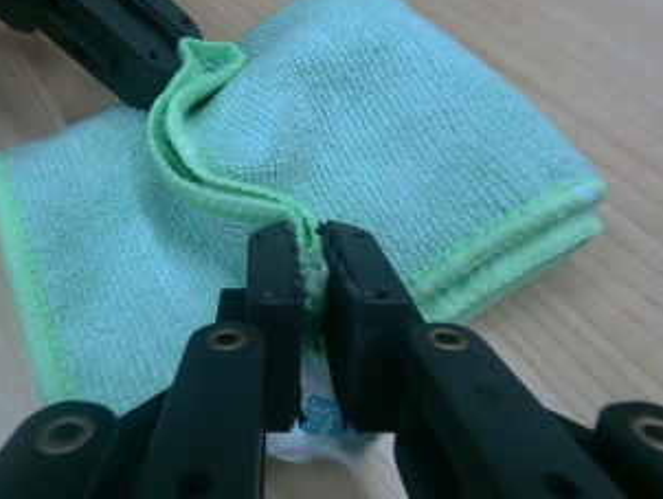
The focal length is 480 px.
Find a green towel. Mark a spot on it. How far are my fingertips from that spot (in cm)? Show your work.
Where the fingertips would meet: at (304, 262), depth ≈ 11.2 cm
Green towel: at (343, 119), depth ≈ 11.0 cm
Ahead = object depth - fingertip depth = 11.0 - 11.2 = -0.2 cm
Right of the fingertips ≈ 0.9 cm
Down from the fingertips ≈ -3.3 cm
Total distance = sqrt(ahead^2 + right^2 + down^2) = sqrt((-0.2)^2 + 0.9^2 + (-3.3)^2) = 3.4 cm
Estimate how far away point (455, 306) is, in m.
0.10
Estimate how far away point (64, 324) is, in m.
0.11
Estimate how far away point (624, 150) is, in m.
0.15
